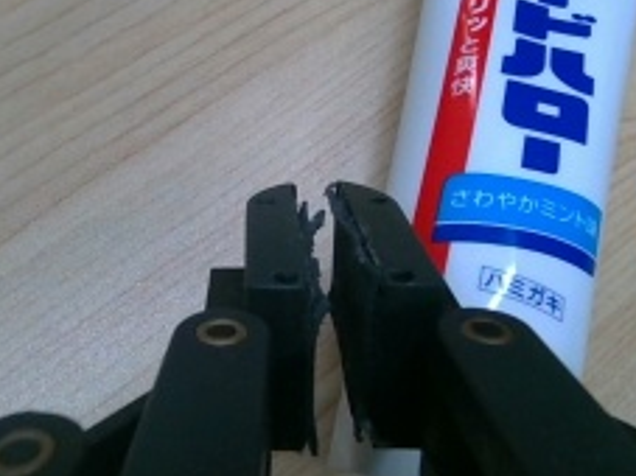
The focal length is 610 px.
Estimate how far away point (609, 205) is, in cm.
14.4
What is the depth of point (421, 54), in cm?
13.8
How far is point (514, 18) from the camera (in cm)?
13.3
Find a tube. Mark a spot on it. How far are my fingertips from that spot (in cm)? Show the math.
Where the fingertips would meet: pixel (307, 236), depth: about 11.2 cm
Tube: pixel (516, 105), depth: about 12.4 cm
Ahead = object depth - fingertip depth = 12.4 - 11.2 = 1.2 cm
Right of the fingertips: about 4.4 cm
Down from the fingertips: about -2.6 cm
Distance = sqrt(ahead^2 + right^2 + down^2) = sqrt(1.2^2 + 4.4^2 + (-2.6)^2) = 5.2 cm
